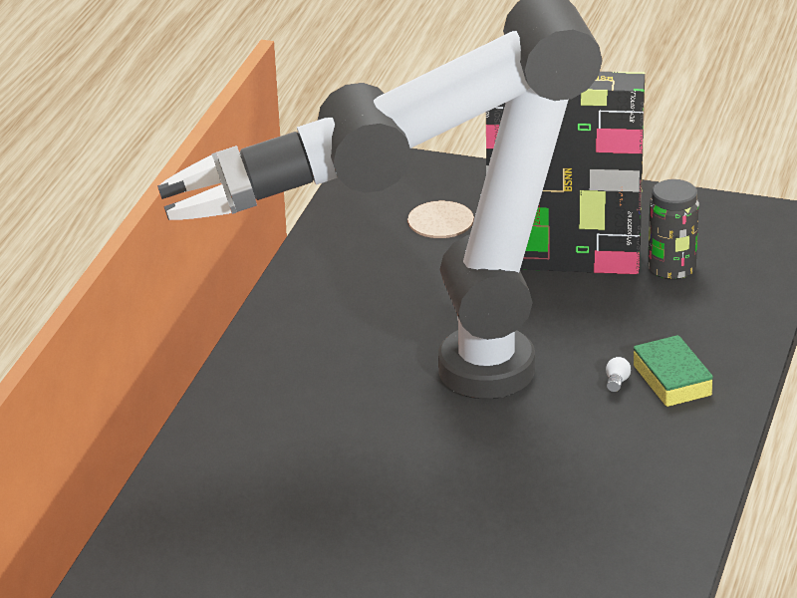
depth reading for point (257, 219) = 3.6 metres
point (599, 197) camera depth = 3.2 metres
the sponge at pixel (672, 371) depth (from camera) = 3.1 metres
